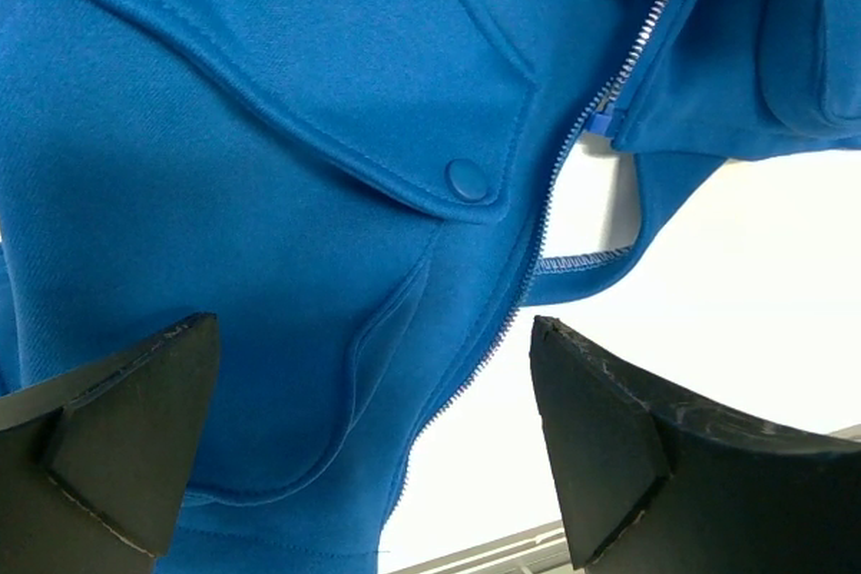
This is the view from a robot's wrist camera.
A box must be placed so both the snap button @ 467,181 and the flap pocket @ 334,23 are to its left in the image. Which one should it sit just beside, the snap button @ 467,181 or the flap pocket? the snap button
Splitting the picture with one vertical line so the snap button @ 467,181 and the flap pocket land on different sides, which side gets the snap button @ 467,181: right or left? right
